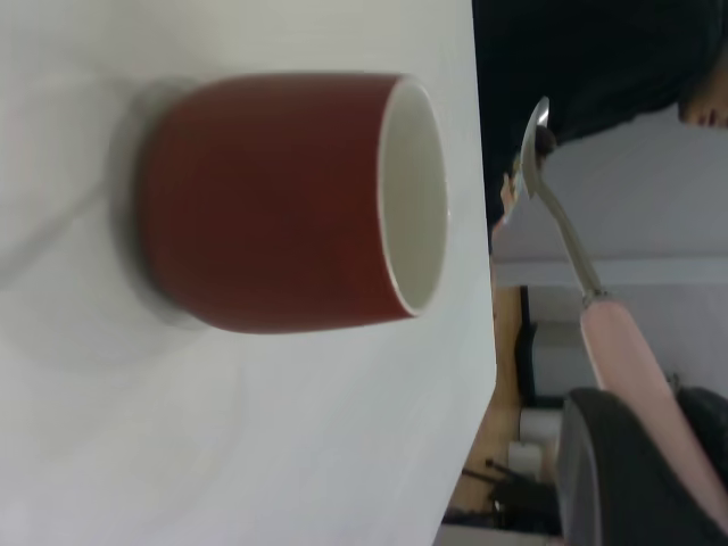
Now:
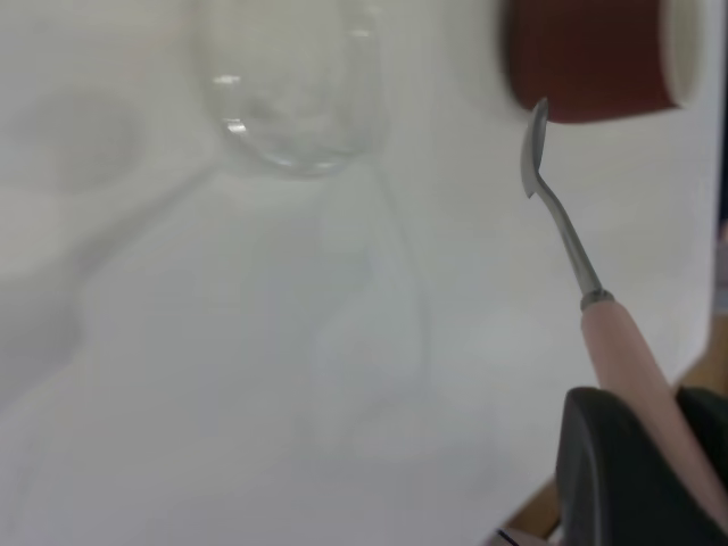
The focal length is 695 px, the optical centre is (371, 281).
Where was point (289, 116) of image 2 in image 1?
out of view
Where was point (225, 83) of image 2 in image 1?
out of view
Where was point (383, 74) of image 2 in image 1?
out of view
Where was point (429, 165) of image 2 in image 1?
[8, 514]
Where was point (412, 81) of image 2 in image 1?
out of view
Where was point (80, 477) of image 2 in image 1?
out of view
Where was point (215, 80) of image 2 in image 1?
out of view
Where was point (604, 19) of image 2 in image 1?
[279, 212]
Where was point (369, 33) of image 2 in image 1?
out of view
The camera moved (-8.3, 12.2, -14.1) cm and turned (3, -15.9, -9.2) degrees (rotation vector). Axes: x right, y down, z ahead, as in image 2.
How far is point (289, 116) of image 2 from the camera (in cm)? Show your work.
Same point in image 1: out of view, so can't triangulate
Estimated depth ≈ 27.2 cm
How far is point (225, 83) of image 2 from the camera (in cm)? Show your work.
Same point in image 1: out of view, so can't triangulate
Estimated depth ≈ 24.7 cm
